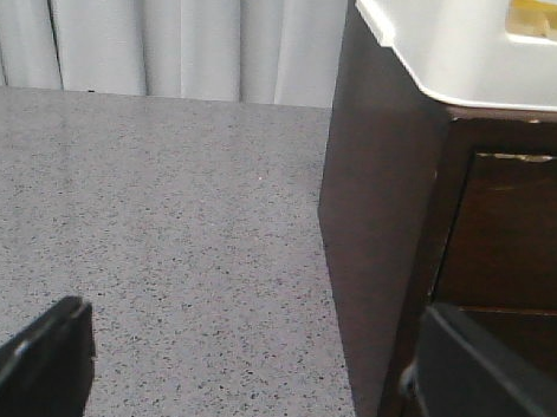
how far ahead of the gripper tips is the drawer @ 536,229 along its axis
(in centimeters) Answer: approximately 12.5 cm
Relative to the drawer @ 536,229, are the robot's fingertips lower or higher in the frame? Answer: lower
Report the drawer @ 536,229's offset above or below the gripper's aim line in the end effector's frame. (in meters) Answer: down 0.037 m
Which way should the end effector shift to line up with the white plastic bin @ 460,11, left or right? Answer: right
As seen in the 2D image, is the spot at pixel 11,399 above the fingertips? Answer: no
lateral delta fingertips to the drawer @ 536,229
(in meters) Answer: right 0.119 m
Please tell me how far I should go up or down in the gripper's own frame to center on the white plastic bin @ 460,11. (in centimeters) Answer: up 5.2 cm
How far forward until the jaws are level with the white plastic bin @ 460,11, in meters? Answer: approximately 0.128 m
